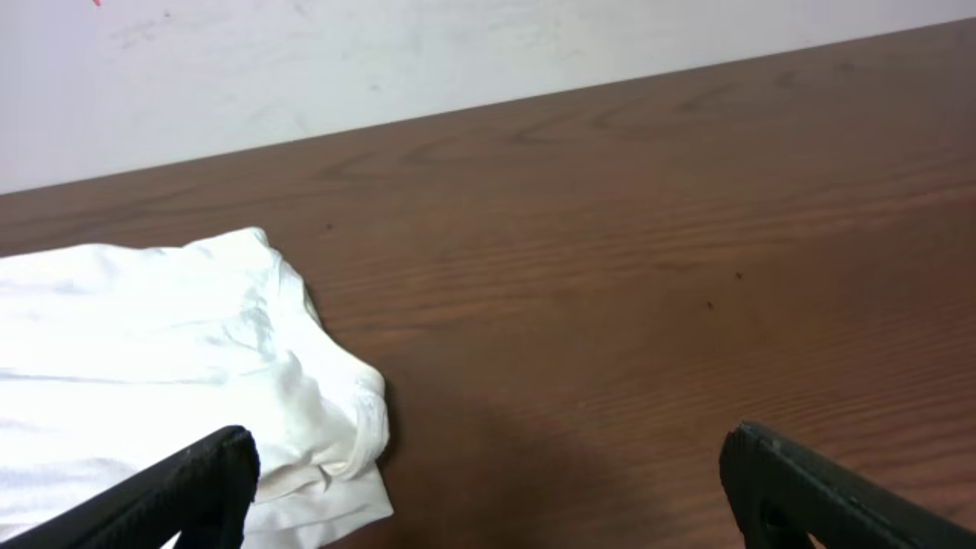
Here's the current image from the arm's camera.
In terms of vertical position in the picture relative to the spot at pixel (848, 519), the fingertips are further up.
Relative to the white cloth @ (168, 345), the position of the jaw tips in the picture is lower.
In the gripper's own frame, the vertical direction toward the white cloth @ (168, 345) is down.
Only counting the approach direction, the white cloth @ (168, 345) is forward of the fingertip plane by 134 millimetres.
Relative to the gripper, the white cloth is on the left.
